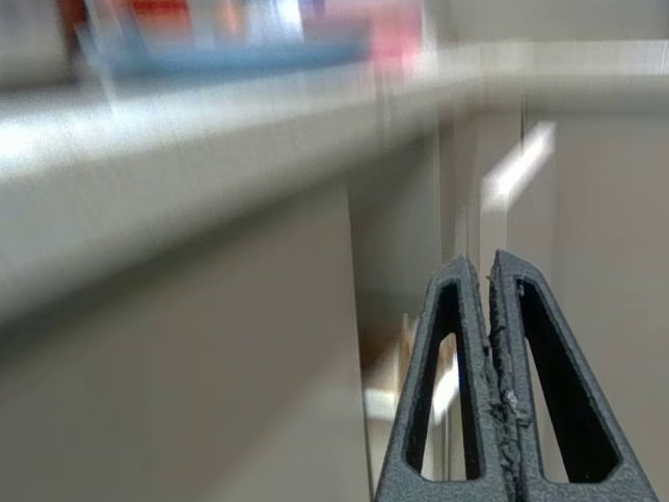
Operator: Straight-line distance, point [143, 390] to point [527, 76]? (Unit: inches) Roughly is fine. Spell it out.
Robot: twenty-three inches
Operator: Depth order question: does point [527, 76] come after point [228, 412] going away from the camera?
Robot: yes
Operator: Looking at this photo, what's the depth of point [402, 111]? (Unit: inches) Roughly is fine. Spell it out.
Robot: twenty inches
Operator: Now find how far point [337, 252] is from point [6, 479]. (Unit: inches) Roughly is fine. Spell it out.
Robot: eleven inches
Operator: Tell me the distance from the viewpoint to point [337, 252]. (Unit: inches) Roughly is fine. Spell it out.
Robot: nineteen inches
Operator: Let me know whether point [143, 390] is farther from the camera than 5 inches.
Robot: yes
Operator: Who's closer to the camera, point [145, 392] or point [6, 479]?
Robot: point [6, 479]
